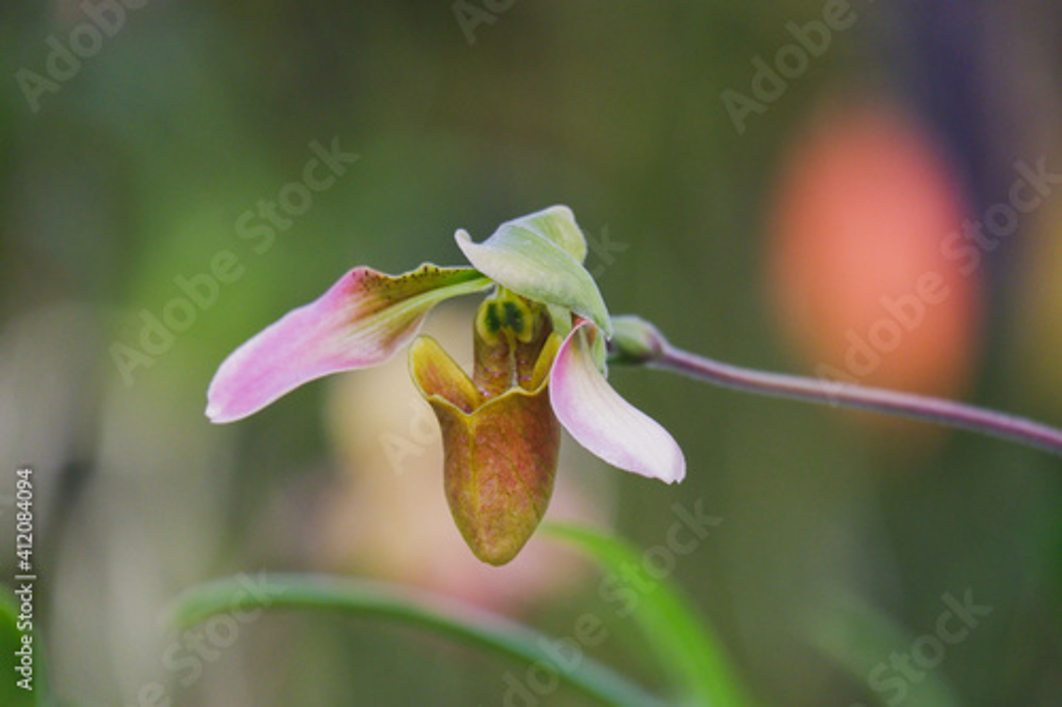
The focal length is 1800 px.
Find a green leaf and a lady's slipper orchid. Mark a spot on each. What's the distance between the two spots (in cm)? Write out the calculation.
Green leaf: pixel (665, 625), depth: about 33.4 cm
Lady's slipper orchid: pixel (500, 385), depth: about 29.4 cm
Gap across the image: about 5.4 cm
Depth gap = 33.4 - 29.4 = 4.0 cm
Total distance = sqrt(gap across the image^2 + depth gap^2) = sqrt(5.4^2 + 4.0^2) = 6.7 cm
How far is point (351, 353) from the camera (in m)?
0.291
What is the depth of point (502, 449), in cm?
27.4
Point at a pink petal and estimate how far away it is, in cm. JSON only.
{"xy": [334, 334], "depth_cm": 29.1}
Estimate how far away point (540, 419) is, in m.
0.279
